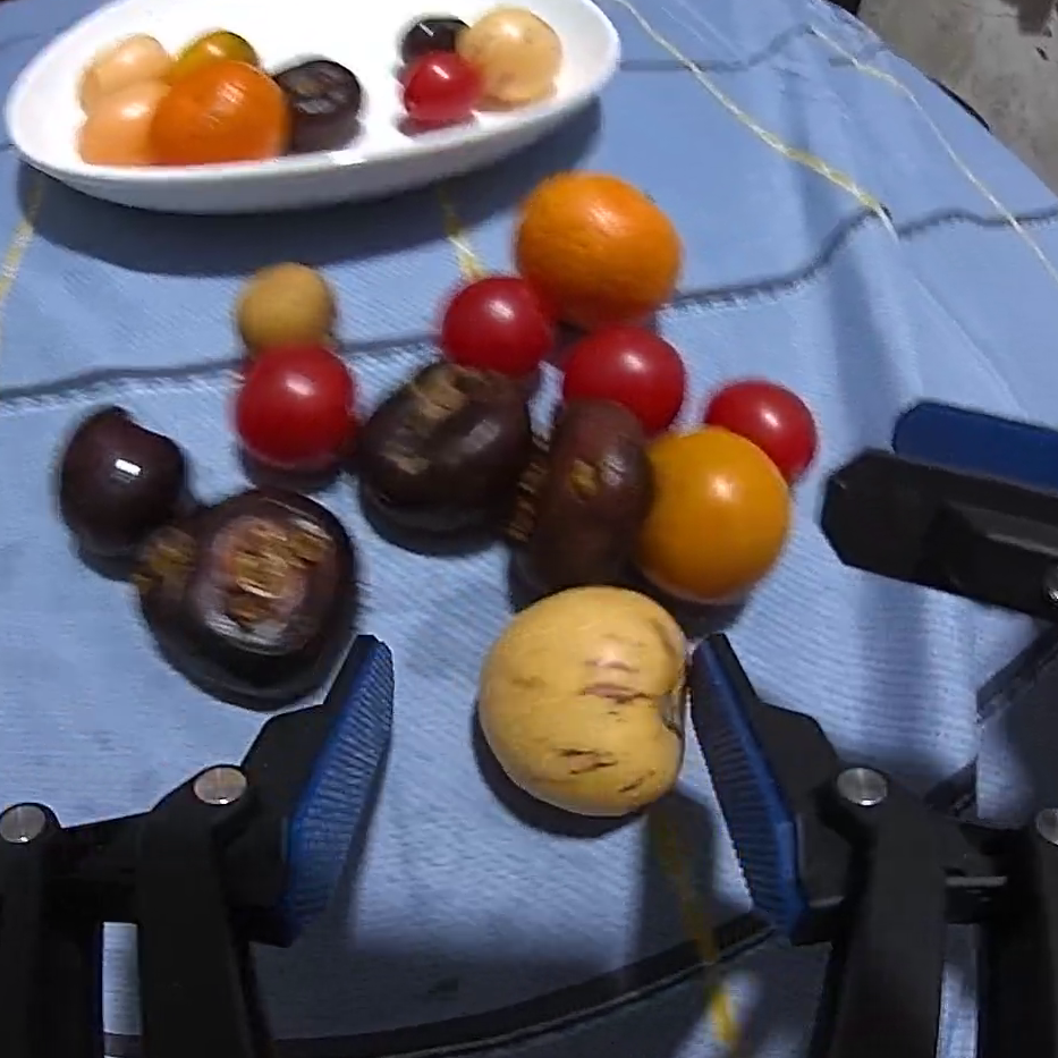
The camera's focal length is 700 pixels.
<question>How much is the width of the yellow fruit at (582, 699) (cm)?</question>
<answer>3 centimetres</answer>
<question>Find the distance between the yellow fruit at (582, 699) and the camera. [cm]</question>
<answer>10 centimetres</answer>
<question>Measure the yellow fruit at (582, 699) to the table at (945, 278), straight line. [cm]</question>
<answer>24 centimetres</answer>
